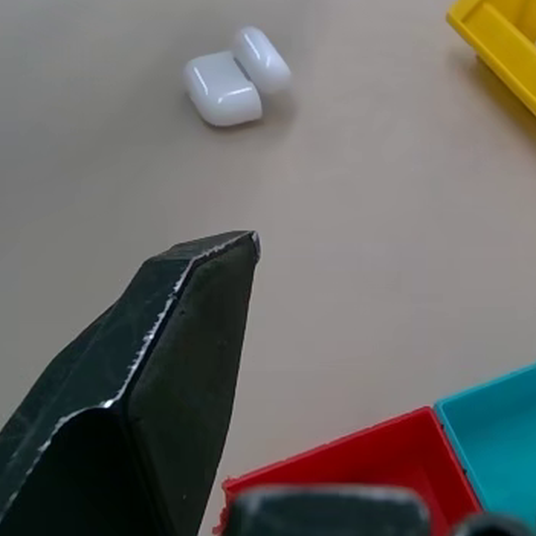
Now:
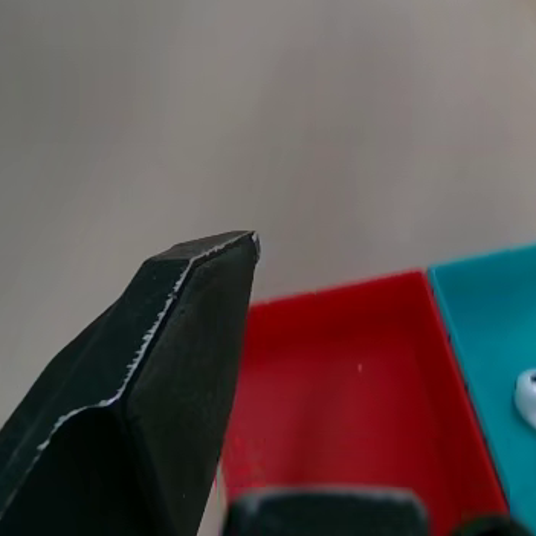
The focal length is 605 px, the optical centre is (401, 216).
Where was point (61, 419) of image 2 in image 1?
on the gripper
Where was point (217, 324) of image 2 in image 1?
on the gripper
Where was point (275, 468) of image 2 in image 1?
out of view
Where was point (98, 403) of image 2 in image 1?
on the gripper
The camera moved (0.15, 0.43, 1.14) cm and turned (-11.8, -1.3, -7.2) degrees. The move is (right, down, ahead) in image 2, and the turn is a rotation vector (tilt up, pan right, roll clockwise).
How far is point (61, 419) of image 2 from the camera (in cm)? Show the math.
Match in image 1: it moves with the camera, so can't triangulate
Depth ≈ 5.5 cm
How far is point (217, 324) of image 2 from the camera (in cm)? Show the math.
Match in image 1: it moves with the camera, so can't triangulate
Depth ≈ 8.0 cm
